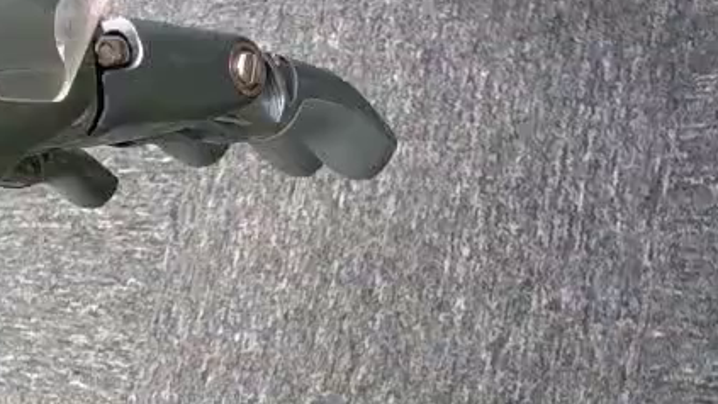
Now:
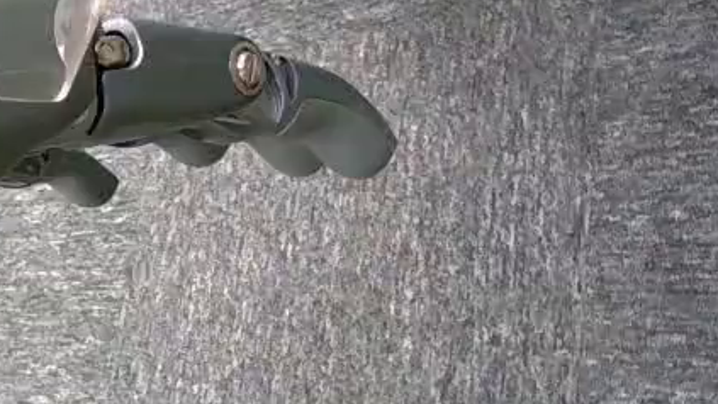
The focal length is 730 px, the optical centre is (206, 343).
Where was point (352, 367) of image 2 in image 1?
[400, 324]
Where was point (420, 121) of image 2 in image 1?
[490, 67]
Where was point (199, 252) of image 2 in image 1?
[247, 196]
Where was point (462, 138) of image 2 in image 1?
[535, 87]
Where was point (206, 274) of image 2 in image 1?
[253, 219]
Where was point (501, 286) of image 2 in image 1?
[565, 248]
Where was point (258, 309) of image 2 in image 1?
[306, 259]
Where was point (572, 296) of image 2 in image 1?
[642, 262]
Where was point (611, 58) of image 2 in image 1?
[711, 3]
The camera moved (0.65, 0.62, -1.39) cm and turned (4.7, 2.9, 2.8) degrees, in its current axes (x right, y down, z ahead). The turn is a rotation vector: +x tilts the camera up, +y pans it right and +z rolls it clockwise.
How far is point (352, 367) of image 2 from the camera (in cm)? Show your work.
In image 1: (400, 324)
Lens distortion: small
Without the rotation = (400, 324) rotated by (-4.7, -2.9, -2.8) degrees = (361, 375)
Parallax in x = 361 - 352 = 9 px, too small to triangulate
Depth ~ 65.7 cm
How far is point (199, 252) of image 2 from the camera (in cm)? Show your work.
In image 1: (247, 196)
Lens distortion: small
Without the rotation = (247, 196) rotated by (-4.7, -2.9, -2.8) degrees = (204, 257)
Parallax in x = 204 - 199 = 5 px, too small to triangulate
Depth ~ 78.4 cm
